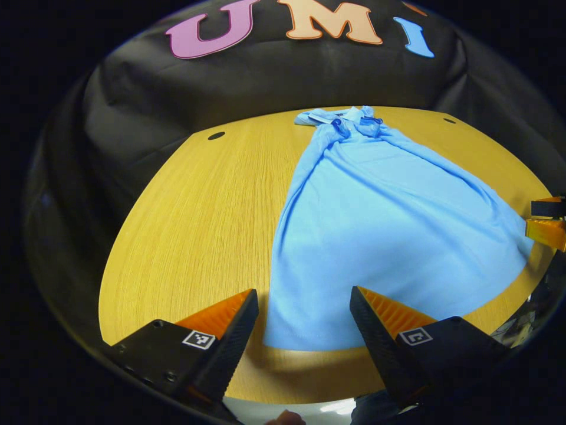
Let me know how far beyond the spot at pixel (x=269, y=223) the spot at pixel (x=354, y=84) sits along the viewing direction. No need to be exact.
~243 mm

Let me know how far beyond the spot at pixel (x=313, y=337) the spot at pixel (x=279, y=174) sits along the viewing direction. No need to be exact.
~168 mm

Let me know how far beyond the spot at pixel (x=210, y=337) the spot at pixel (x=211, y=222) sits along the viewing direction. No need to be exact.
~169 mm

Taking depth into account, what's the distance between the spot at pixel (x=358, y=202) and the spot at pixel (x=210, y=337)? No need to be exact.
~211 mm

